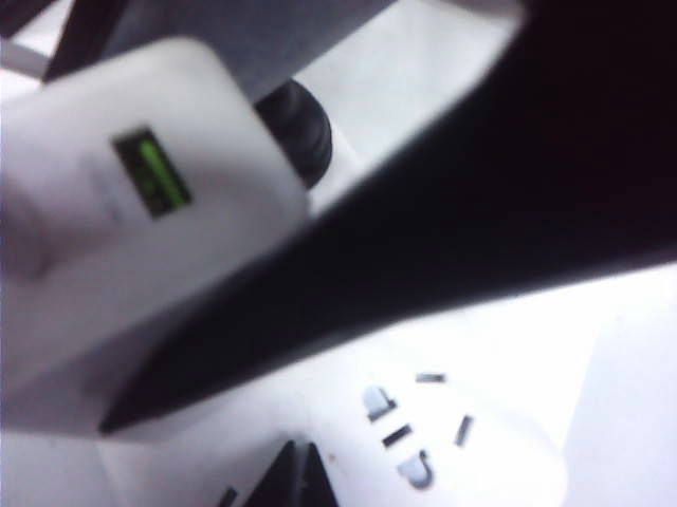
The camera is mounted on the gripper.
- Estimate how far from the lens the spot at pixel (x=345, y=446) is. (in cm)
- 13.1 cm
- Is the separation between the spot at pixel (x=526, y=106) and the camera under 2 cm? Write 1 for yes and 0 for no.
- 0
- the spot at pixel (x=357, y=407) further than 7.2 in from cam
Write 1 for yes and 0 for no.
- 0
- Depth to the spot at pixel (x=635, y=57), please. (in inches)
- 1.3 in
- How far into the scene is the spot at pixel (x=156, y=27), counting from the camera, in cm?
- 5.9 cm
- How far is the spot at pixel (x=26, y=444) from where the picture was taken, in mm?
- 125 mm
